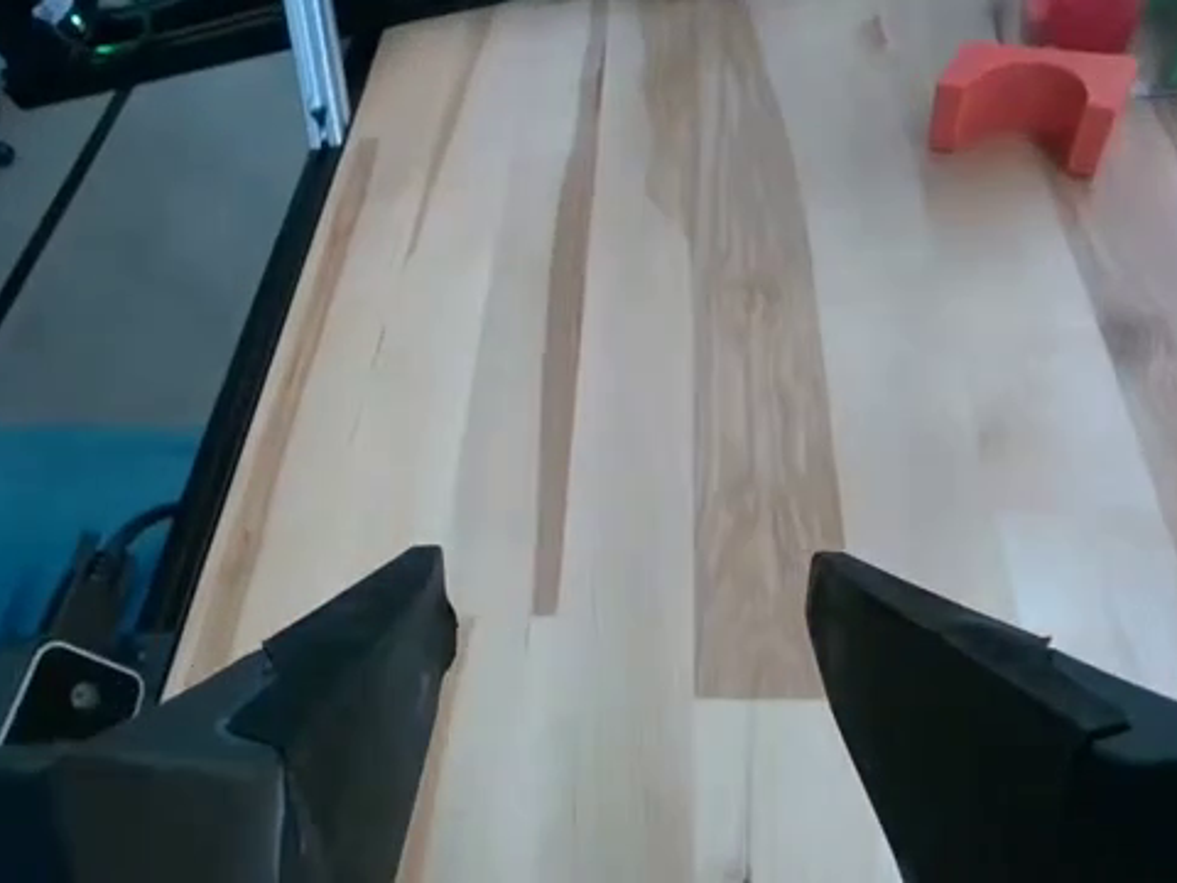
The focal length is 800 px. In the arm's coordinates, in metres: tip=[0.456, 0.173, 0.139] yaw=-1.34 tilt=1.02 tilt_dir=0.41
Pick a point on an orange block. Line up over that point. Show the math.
Orange block: at (1045, 94)
Where the gripper would land: (738, 803)
Gap right in the image ≈ 0.147 m
Gap up in the image ≈ 0.232 m
Image right, in the arm's axes = (cos(yaw), sin(yaw)) = (cos(-1.34), sin(-1.34)) = (0.229, -0.973)
Image up, in the arm's axes = (-sin(yaw), cos(yaw)) = (0.973, 0.229)
Move = gap right × image right + gap up × image up = 0.147 × (0.229, -0.973) + 0.232 × (0.973, 0.229) = (0.259, -0.090) m
Target = tip + move = (0.456, 0.173) + (0.259, -0.090) = (0.715, 0.083) m
Length of the move = √(0.259² + (-0.090)²) = 0.274 m
Already lined up (within 0.02 m)? 0.274 ≥ 0.02, so no
